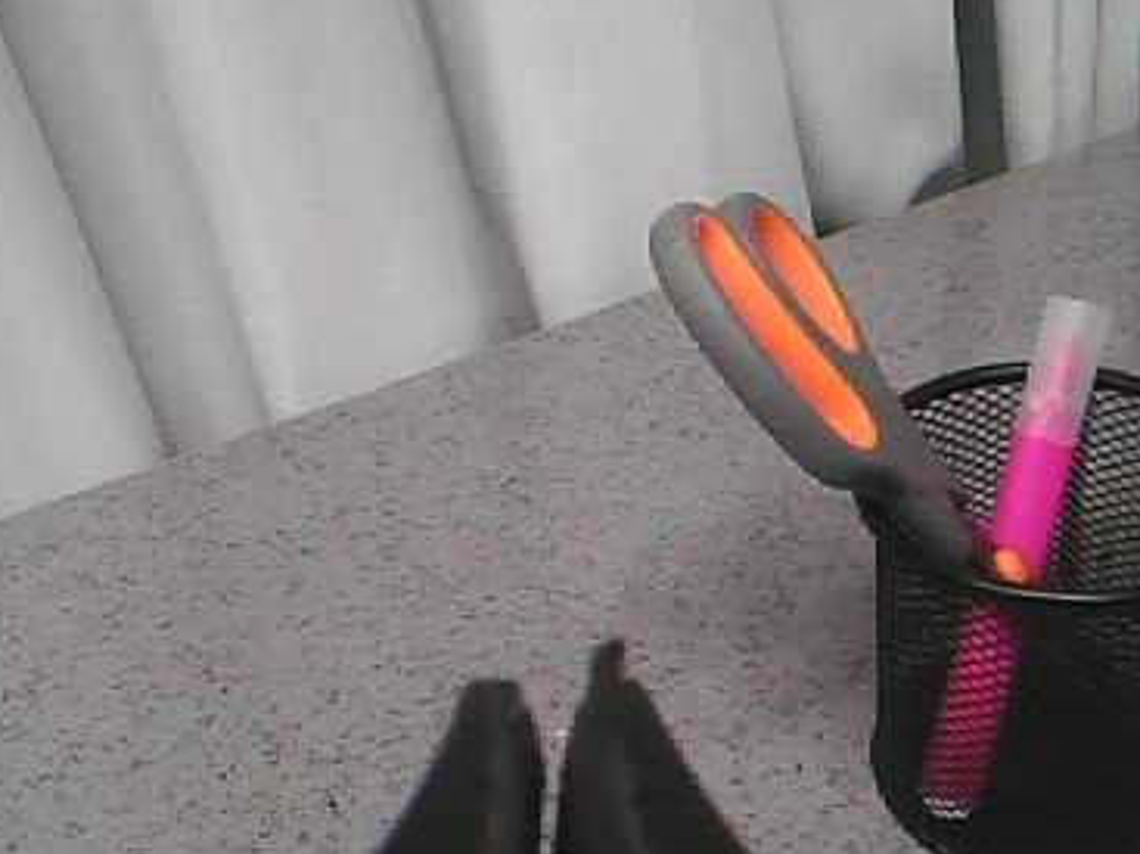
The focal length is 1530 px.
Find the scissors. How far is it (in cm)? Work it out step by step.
Location: (747, 277)
Edges: (697, 202), (905, 530)
Span in the image = sqrt((905 - 697)^2 + (530 - 202)^2) = 388 px
True span: about 8.6 cm
Depth = focal length * true span / span in the image = 1530 * 8.6 / 388 = 33.9 cm
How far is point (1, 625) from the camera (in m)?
0.491
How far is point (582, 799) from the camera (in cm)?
9.3
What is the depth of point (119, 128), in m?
0.518
